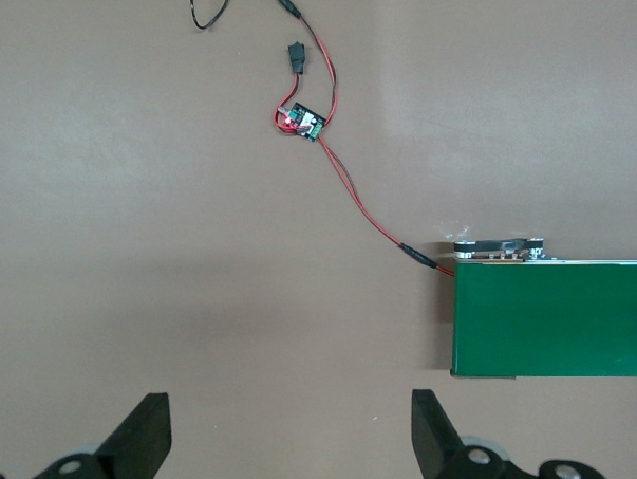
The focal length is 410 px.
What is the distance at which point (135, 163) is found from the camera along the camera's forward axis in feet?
1.940

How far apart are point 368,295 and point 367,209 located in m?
0.124

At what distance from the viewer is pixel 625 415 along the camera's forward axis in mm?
593

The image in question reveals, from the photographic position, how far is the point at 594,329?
0.508 metres

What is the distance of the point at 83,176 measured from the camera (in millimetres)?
598

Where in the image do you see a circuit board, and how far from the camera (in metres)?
(303, 122), 0.559 metres

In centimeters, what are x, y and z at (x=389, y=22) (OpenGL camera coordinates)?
(9.5, 29.0, -54.9)

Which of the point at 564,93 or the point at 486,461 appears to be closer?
the point at 486,461

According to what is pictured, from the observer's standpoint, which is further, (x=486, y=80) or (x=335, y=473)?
(x=335, y=473)

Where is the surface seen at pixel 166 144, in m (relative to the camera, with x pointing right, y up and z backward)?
(-0.218, 0.136, -0.586)

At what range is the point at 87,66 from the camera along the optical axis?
57.8cm

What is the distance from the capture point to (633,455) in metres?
0.600

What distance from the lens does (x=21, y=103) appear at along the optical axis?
589mm

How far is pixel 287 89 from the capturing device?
56.7cm

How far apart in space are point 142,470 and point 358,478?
0.599 metres

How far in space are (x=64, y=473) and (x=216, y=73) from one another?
0.558 meters

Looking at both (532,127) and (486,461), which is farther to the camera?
(532,127)

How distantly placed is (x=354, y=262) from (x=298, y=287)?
89mm
